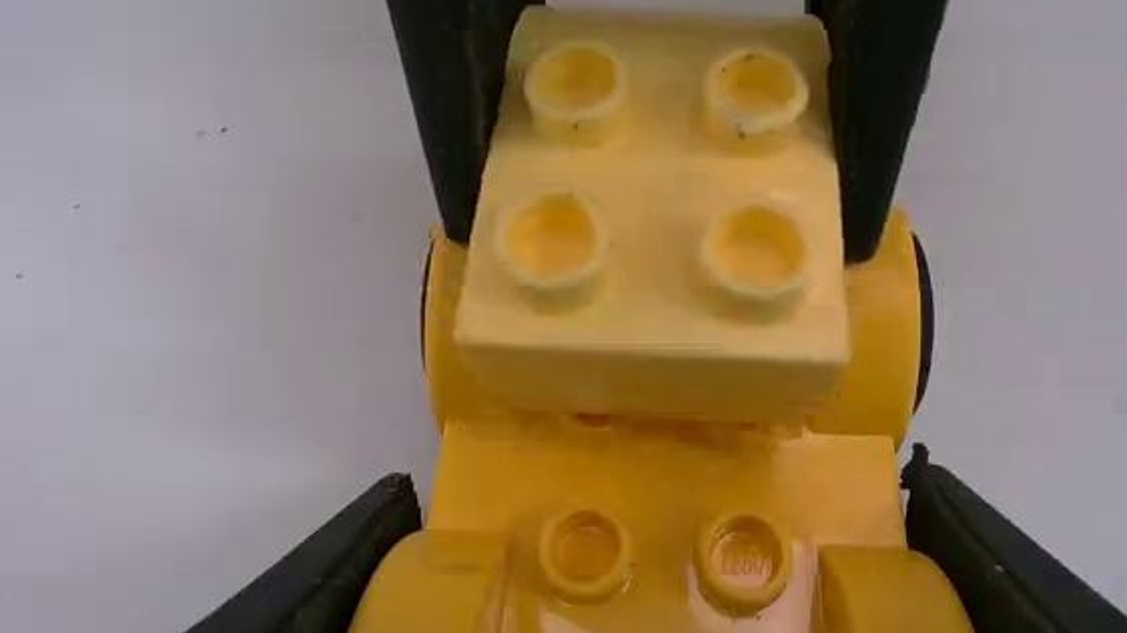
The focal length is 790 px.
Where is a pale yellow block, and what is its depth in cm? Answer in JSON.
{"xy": [594, 311], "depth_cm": 6.6}
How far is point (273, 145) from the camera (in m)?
0.14
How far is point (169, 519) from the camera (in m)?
0.10
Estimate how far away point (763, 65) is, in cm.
7.7
